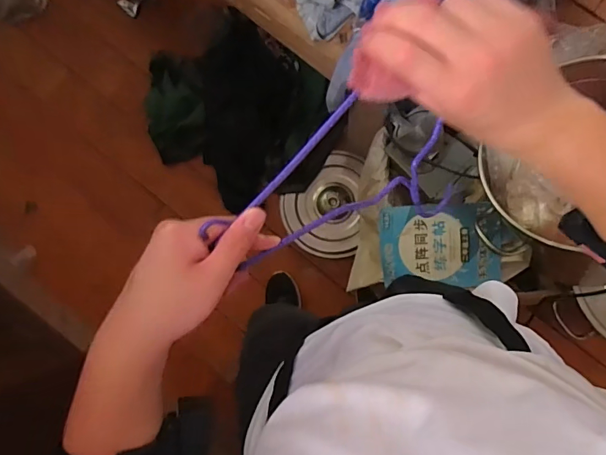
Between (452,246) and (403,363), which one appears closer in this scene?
(403,363)

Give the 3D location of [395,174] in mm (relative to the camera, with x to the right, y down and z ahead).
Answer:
(250, -142, 1157)

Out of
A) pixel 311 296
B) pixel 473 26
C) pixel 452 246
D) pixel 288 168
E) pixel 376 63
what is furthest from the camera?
pixel 311 296

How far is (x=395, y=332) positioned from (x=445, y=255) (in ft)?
2.263

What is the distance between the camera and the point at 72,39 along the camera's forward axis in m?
1.650

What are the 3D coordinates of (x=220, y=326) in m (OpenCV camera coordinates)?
(-0.246, 0.301, 1.368)

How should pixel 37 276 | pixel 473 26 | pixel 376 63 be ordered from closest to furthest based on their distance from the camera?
pixel 473 26
pixel 376 63
pixel 37 276

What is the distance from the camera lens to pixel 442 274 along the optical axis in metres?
1.050

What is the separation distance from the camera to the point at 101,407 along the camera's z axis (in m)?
0.340

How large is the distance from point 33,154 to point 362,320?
162.3 centimetres

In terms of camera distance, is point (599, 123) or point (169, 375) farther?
point (169, 375)

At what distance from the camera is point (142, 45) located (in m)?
1.544

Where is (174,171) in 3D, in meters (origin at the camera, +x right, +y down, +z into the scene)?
(-0.432, -0.190, 1.518)

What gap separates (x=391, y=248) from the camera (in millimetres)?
1102

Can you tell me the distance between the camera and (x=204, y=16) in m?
1.472

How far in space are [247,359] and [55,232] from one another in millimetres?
1224

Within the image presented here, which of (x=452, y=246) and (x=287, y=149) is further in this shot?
(x=287, y=149)

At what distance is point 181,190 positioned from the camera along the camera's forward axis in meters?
1.509

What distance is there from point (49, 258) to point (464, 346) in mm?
1729

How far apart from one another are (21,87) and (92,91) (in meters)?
0.229

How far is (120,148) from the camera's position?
59.05 inches

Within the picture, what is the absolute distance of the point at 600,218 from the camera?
32.0cm
